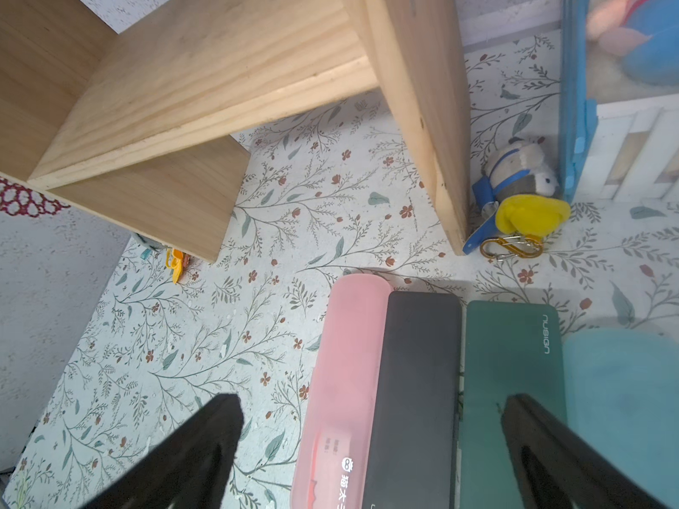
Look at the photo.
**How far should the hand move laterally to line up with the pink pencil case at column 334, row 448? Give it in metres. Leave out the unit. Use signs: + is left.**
0.035

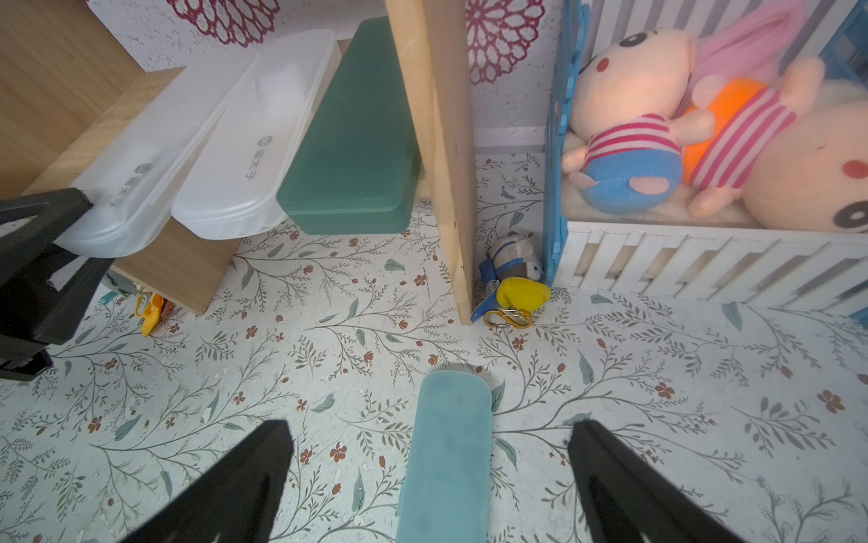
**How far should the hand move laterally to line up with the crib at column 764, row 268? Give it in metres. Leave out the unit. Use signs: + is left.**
-0.293

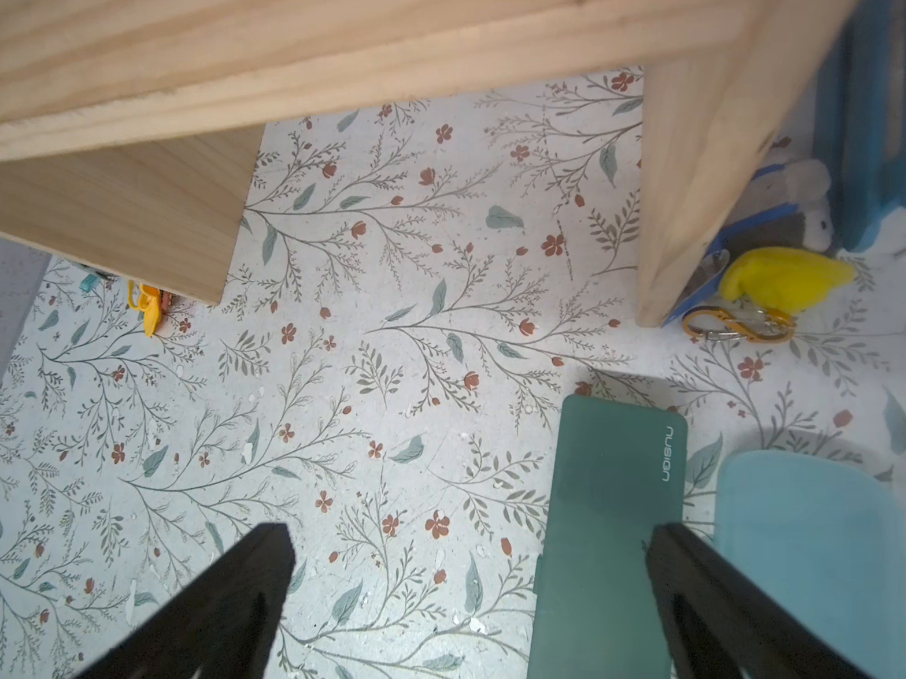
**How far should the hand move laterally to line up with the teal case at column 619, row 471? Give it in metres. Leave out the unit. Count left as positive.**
-0.081

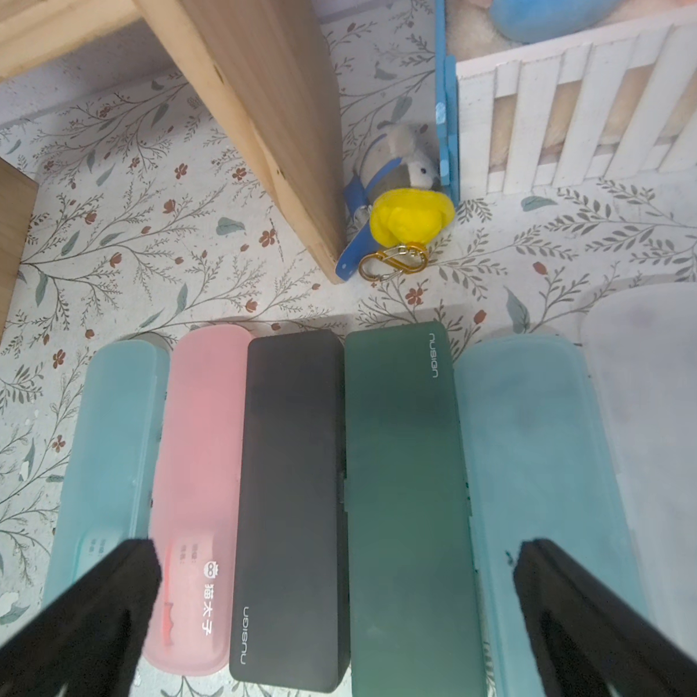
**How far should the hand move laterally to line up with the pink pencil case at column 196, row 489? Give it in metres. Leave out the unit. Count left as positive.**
0.105

